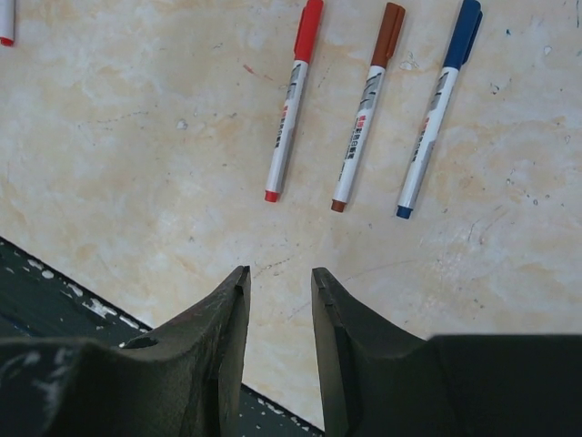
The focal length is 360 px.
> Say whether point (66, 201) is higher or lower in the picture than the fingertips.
Higher.
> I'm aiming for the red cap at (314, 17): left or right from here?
Right.
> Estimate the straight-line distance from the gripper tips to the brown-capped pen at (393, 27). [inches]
About 7.1 inches.
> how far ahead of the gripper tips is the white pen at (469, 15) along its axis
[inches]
About 6.2 inches.
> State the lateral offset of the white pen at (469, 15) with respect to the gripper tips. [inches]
Right: 4.5 inches.
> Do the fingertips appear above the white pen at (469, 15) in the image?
No.
